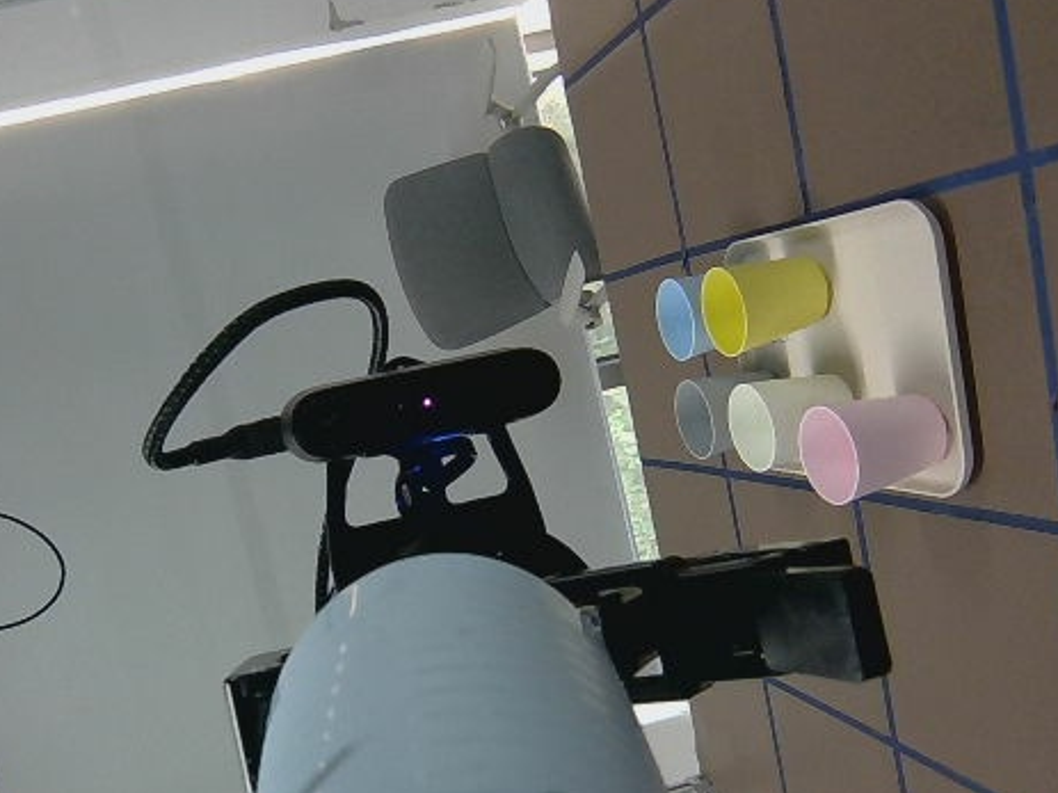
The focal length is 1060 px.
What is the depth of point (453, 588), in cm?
17.4
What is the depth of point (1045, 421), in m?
0.692
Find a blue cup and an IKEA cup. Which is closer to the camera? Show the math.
Blue cup: at (677, 298), depth ≈ 98.2 cm
IKEA cup: at (860, 446), depth ≈ 76.9 cm
Compare the depths: 76.9 < 98.2
Answer: IKEA cup
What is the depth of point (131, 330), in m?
2.416
